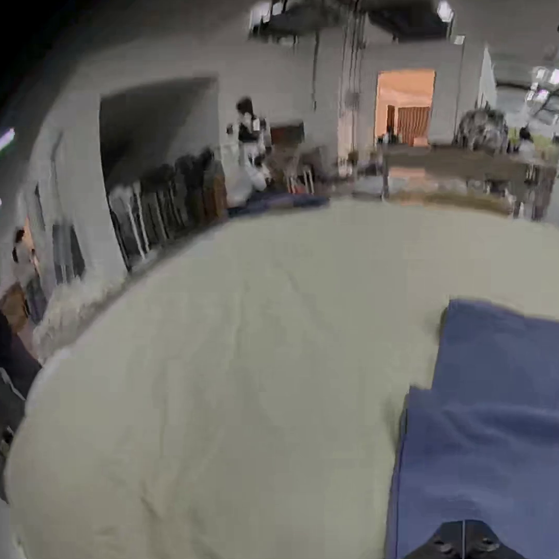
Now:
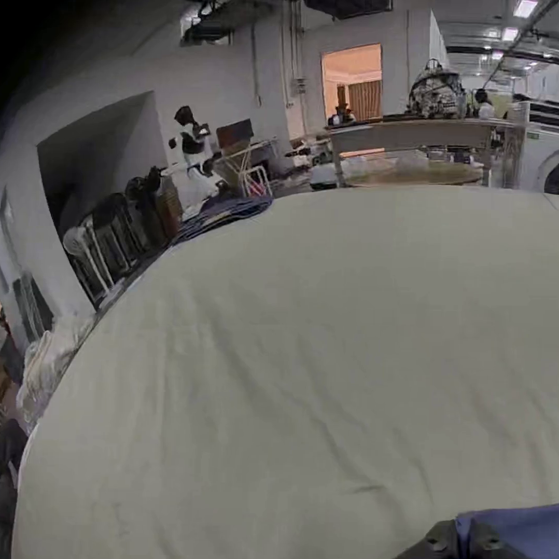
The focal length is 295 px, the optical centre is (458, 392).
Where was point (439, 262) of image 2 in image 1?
[477, 266]
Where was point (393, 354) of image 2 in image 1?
[441, 316]
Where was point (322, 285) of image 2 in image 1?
[384, 266]
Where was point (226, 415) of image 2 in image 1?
[301, 335]
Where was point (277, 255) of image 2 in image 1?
[342, 240]
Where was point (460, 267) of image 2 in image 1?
[493, 272]
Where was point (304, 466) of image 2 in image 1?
[368, 373]
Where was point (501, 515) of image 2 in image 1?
[514, 422]
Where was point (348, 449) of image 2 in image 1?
[404, 366]
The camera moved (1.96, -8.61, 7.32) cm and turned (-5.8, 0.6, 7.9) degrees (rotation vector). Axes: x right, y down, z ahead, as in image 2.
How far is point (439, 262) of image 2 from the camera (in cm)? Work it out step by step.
Same point in image 1: (477, 266)
Lens distortion: too large to triangulate
Depth by eye ≈ 36.5 cm
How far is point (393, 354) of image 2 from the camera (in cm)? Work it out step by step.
Same point in image 1: (441, 316)
Lens distortion: small
With the camera's turn undone = (441, 316) rotated by (5.8, -0.6, -7.9) degrees = (425, 287)
Parallax in y = 287 - 354 = -67 px
Pixels from centre = 287 - 392 = -105 px
Depth = (focal length * move down - pixels from centre * move ahead) / parallax = (295 * (-8.61) - (-105) * 7.32) / (-67) = (-2539.95 - (-768.6)) / (-67) = -1771.35 / (-67) = 26.4 cm
